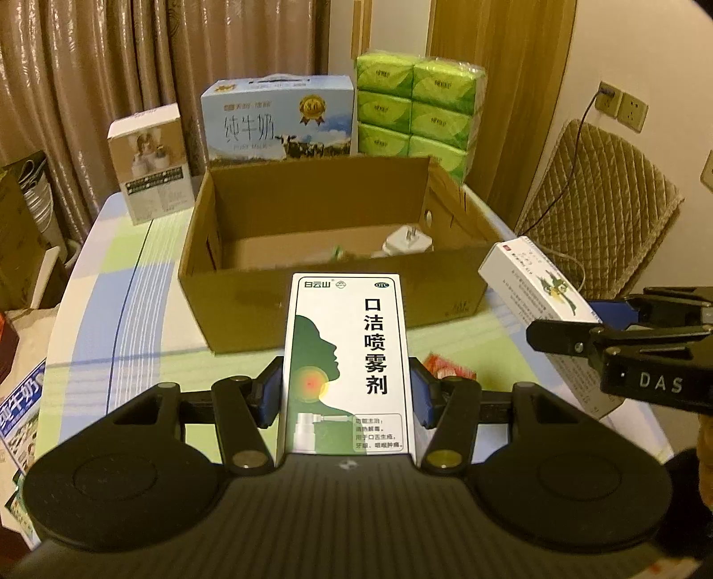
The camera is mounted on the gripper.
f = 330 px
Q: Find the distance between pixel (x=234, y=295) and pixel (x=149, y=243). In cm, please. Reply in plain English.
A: 30.9 centimetres
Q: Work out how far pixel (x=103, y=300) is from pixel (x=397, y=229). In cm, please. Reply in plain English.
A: The distance is about 47.9 centimetres.
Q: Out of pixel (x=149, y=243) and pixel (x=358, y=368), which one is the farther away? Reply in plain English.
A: Probably pixel (x=149, y=243).
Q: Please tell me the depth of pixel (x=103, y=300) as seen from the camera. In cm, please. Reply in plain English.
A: Looks like 39.5 centimetres.
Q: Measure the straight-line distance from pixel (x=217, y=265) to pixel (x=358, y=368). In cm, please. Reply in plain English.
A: I'd say 33.4 centimetres.
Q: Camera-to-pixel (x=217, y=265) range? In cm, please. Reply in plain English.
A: Around 41.0 centimetres.
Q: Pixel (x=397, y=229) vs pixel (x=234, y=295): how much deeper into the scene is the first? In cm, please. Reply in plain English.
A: 24.2 centimetres, approximately.
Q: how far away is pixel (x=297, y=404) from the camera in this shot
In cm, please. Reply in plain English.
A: 12.0 centimetres or so.
